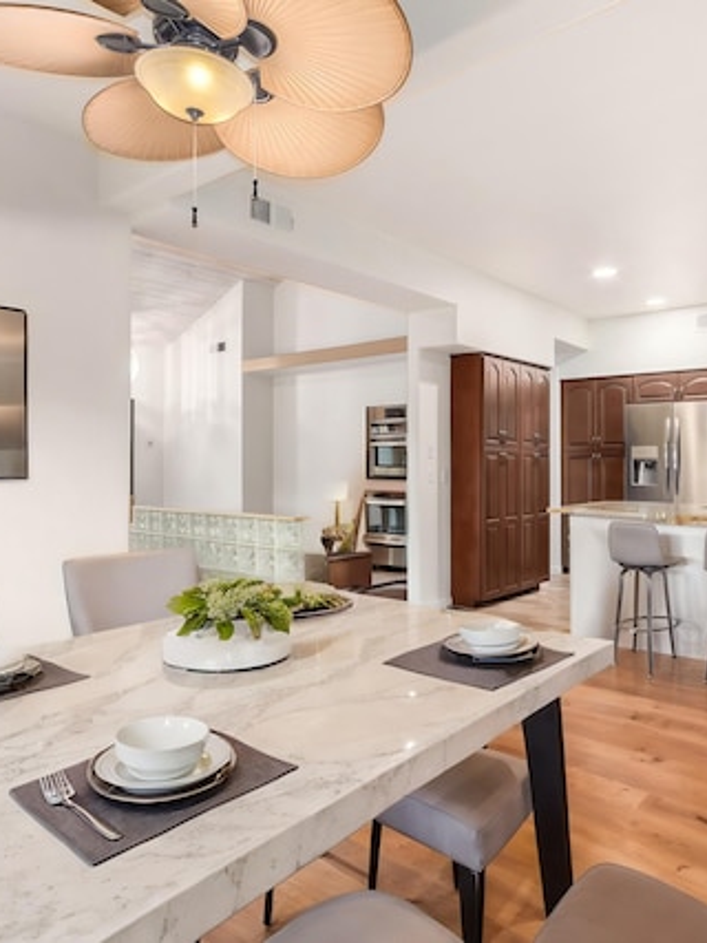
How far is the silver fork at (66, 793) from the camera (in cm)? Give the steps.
Edges: (52, 771), (115, 841)
Real size ≈ 13.1 cm
Size in the image = √((115 − 52)² + (841 − 771)²) = 94 px
Focal length ≈ 680 px
Depth = focal length × real size ÷ size in the image = 680 × 13.1 ÷ 94 = 94.8 cm
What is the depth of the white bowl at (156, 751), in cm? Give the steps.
Edges: (113, 744), (207, 744)
Real size ≈ 13.4 cm
Size in the image = 207 − 113 = 94 px
Depth = focal length × real size ÷ size in the image = 680 × 13.4 ÷ 94 = 96.9 cm
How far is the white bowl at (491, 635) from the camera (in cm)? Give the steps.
Edges: (458, 634), (524, 634)
Real size ≈ 15.4 cm
Size in the image = 524 − 458 = 66 px
Depth = focal length × real size ÷ size in the image = 680 × 15.4 ÷ 66 = 158.7 cm
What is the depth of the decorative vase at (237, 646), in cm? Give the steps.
Edges: (162, 654), (292, 641)
Real size ≈ 29.4 cm
Size in the image = √((292 − 162)² + (654 − 641)²) = 131 px
Depth = focal length × real size ÷ size in the image = 680 × 29.4 ÷ 131 = 152.6 cm
